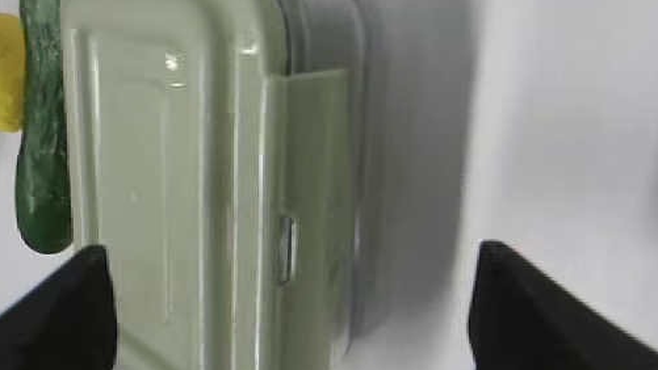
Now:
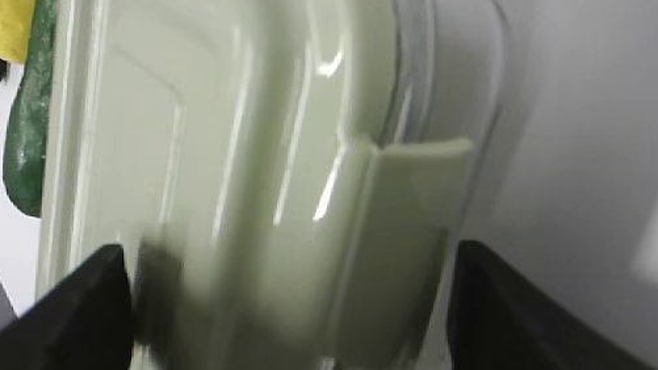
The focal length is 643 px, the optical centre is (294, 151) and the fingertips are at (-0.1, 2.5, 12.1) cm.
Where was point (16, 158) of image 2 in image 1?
[28, 203]
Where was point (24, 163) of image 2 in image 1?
[35, 205]
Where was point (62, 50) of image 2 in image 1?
[69, 87]
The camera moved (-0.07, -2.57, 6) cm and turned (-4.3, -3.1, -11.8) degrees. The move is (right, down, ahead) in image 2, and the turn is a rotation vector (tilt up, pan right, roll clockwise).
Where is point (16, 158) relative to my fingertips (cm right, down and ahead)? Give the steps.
In image 1: (28, 203)
Lens distortion: small
Corrected for the turn = (28, 203) rotated by (4.3, 3.1, 11.8) degrees = (68, 104)
Parallax in y = 104 - 158 = -54 px
Pixels from centre = 104 - 151 = -47 px
Depth = (focal length * move down - pixels from centre * move ahead) / parallax = (643 * (-2.57) - (-47) * 6) / (-54) = (-1652.51 - (-282)) / (-54) = -1370.51 / (-54) = 25.4 cm
Right of the camera = (x - centre x) * depth / focal length = (16 - 294) * 25.4 / 643 = -11.0 cm
Down from the camera = (y - centre y) * depth / focal length = (158 - 151) * 25.4 / 643 = 0.3 cm
Offset = (right, down, depth) - fingertips = (-11.0, 0.3, 25.4) - (-0.1, 2.5, 12.1) = (-10.9, -2.2, 13.3) cm
Would the fingertips close on that exact spot? no
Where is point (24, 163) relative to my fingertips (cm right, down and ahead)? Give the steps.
In image 1: (35, 205)
Lens distortion: small
Corrected for the turn = (35, 205) rotated by (4.3, 3.1, 11.8) degrees = (74, 107)
Parallax in y = 107 - 163 = -56 px
Pixels from centre = 107 - 151 = -44 px
Depth = (focal length * move down - pixels from centre * move ahead) / parallax = (643 * (-2.57) - (-44) * 6) / (-56) = (-1652.51 - (-264)) / (-56) = -1388.51 / (-56) = 24.8 cm
Right of the camera = (x - centre x) * depth / focal length = (24 - 294) * 24.8 / 643 = -10.4 cm
Down from the camera = (y - centre y) * depth / focal length = (163 - 151) * 24.8 / 643 = 0.5 cm
Offset = (right, down, depth) - fingertips = (-10.4, 0.5, 24.8) - (-0.1, 2.5, 12.1) = (-10.3, -2.0, 12.7) cm
Would the fingertips close on that exact spot? no
